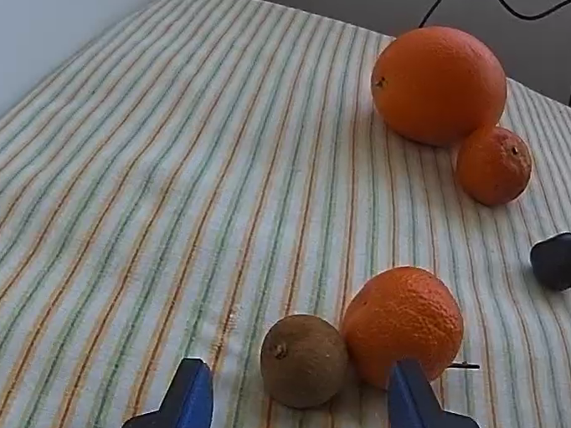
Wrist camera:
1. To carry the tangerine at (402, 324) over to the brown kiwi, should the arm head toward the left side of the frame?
yes
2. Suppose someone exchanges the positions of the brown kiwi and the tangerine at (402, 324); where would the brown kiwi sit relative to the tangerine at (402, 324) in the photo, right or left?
right
